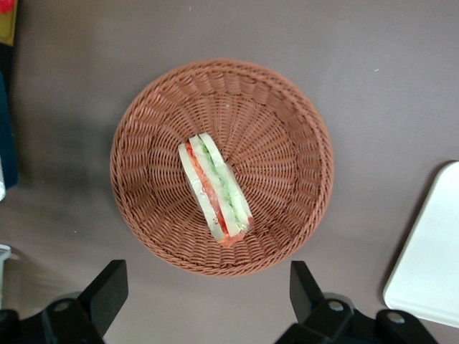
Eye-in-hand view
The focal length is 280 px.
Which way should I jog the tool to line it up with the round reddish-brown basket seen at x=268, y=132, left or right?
right
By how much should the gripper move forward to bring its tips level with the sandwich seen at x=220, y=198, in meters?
0.161 m
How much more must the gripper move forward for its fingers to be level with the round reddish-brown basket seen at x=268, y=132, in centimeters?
24.0 cm
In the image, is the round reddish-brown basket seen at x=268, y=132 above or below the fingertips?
above
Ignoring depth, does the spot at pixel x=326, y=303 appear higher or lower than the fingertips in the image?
lower
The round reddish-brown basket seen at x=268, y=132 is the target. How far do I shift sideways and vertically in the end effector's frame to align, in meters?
0.065 m right; 0.074 m up
